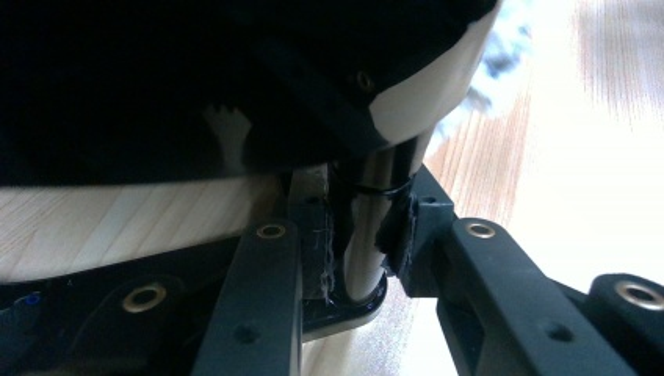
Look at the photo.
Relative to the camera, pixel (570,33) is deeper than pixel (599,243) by 3.1 inches.
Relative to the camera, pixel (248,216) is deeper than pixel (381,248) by 1.9 inches.
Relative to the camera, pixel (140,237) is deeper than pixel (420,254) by 2.0 inches.
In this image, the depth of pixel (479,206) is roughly 5.7 inches.
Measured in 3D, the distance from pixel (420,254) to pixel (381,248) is 0.4 inches.
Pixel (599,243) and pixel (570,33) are 5.9 inches apart.
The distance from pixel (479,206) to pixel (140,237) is 5.5 inches.
